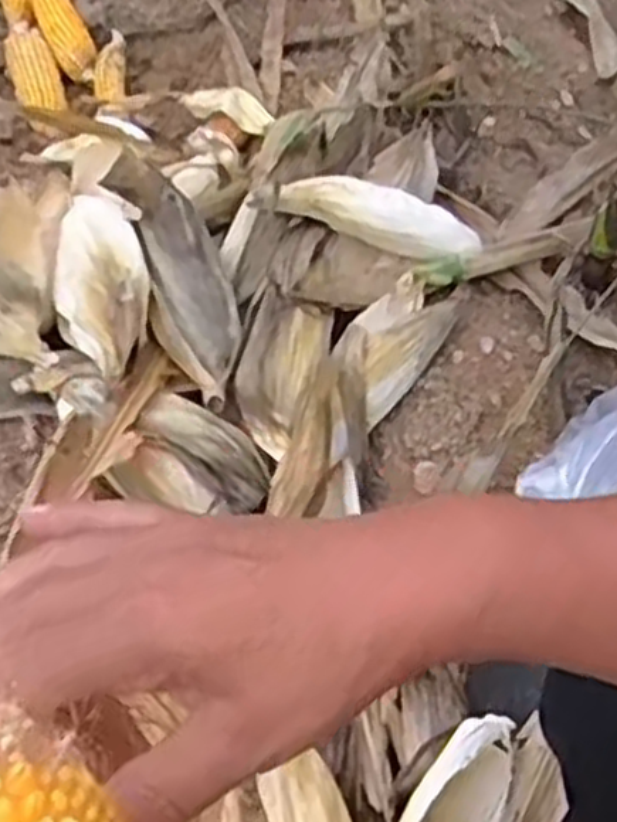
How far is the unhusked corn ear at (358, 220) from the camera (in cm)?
98.5
